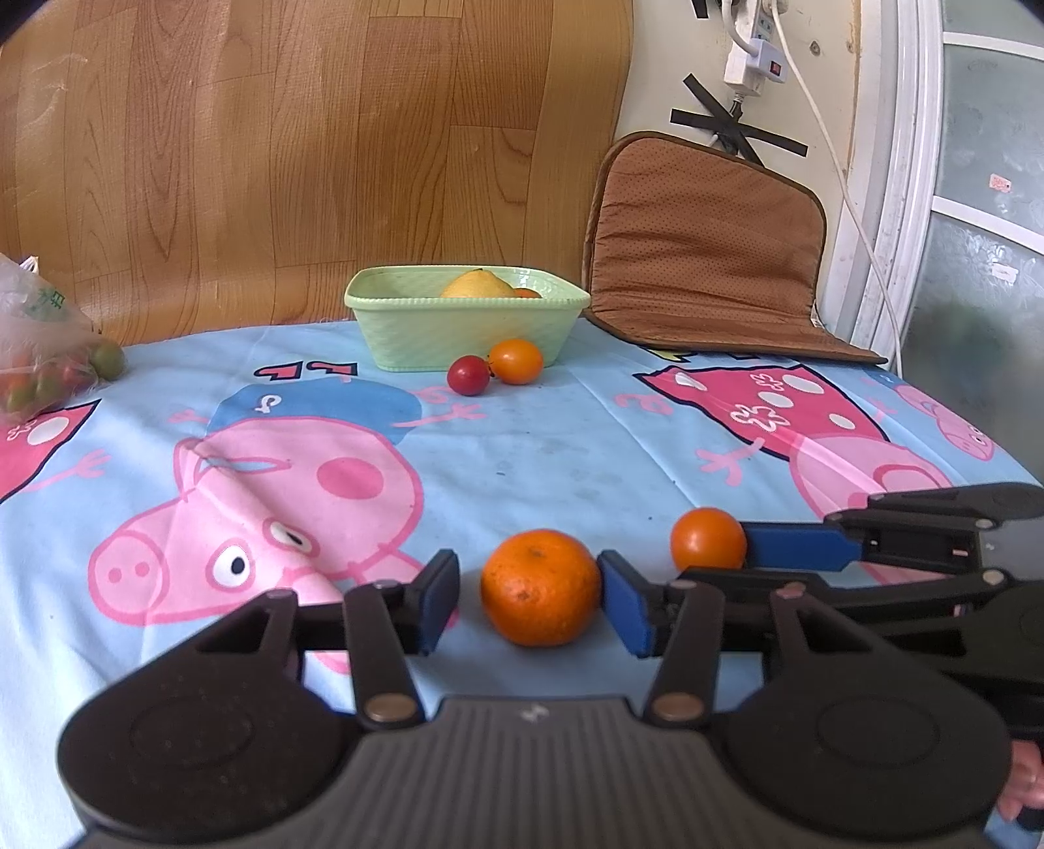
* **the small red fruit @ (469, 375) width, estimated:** 25 millimetres
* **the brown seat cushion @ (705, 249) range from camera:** 525 millimetres
